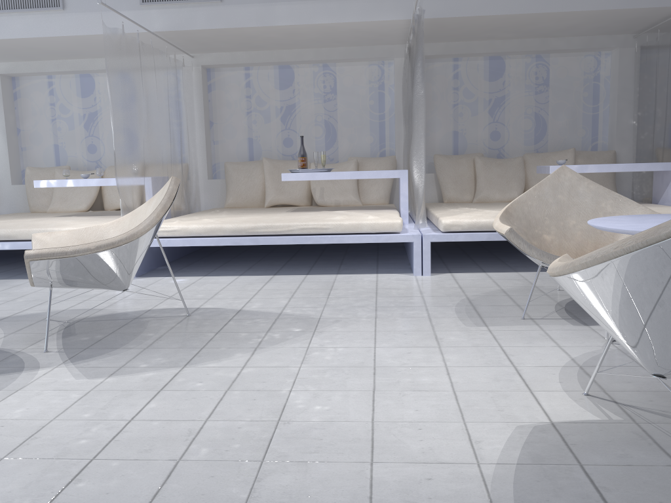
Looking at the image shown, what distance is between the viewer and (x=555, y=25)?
5.26 m

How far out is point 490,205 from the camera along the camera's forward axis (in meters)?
5.39

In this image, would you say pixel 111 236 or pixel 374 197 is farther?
pixel 374 197

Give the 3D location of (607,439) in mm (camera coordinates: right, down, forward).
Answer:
(760, 525, 1626)

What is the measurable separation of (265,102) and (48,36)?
2120mm

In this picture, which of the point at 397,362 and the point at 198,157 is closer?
the point at 397,362

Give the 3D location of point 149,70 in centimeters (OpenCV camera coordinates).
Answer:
(-155, -151, 485)

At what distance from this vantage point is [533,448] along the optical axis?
1585mm

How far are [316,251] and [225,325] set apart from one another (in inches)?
104

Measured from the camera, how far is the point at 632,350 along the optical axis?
151 cm

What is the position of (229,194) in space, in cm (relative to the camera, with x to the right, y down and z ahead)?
(-111, -59, 606)

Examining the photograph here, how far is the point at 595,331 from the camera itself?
8.76 feet

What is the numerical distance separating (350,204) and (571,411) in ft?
13.8

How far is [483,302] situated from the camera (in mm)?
3295

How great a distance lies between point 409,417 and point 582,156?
4.80 metres

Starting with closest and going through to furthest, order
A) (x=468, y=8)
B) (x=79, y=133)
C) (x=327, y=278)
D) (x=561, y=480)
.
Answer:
(x=561, y=480) → (x=327, y=278) → (x=468, y=8) → (x=79, y=133)

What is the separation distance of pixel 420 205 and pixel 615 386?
2.30 meters

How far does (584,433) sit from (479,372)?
1.81ft

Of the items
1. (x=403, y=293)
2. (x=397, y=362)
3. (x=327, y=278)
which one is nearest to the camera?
(x=397, y=362)

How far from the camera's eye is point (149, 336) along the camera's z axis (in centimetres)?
279

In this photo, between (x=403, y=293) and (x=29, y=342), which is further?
(x=403, y=293)

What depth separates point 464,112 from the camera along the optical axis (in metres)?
6.10

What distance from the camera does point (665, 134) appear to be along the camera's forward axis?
5059mm
